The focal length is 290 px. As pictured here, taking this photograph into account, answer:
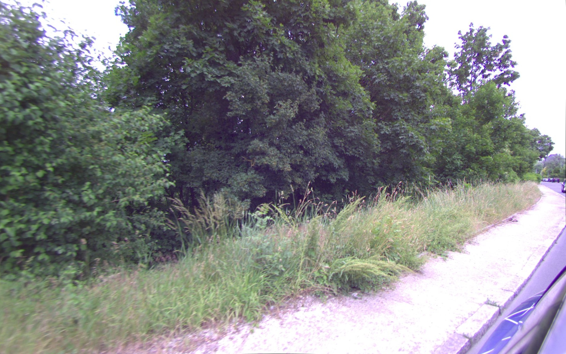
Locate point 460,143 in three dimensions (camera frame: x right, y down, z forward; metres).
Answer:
(12.00, -1.93, 19.42)

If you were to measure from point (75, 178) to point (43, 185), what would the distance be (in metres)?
0.33

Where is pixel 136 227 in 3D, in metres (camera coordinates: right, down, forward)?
(-3.72, 1.35, 7.63)

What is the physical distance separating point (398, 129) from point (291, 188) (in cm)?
563

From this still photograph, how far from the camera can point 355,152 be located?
11120 mm

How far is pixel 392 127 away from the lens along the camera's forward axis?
37.8 ft

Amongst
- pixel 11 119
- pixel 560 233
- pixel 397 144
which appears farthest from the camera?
pixel 397 144

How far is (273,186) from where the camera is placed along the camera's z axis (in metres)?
7.52

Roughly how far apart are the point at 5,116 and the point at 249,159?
4641 mm

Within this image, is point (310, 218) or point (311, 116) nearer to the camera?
point (311, 116)

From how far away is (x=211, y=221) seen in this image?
8724 millimetres

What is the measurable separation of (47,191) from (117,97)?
19.1 ft

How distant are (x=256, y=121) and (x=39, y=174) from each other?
14.3 ft

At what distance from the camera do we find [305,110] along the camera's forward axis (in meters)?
7.57

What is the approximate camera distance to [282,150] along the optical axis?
23.2 ft

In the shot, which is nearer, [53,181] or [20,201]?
[20,201]

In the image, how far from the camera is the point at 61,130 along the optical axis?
3.27 meters

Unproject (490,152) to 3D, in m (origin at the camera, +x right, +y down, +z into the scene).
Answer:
(14.22, -1.38, 19.65)

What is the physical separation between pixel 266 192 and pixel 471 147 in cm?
1631

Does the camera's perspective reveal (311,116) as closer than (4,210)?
No

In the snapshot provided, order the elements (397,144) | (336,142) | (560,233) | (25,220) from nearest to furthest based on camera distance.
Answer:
1. (25,220)
2. (560,233)
3. (336,142)
4. (397,144)

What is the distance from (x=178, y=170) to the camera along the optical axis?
7300 mm

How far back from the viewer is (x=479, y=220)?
7661mm
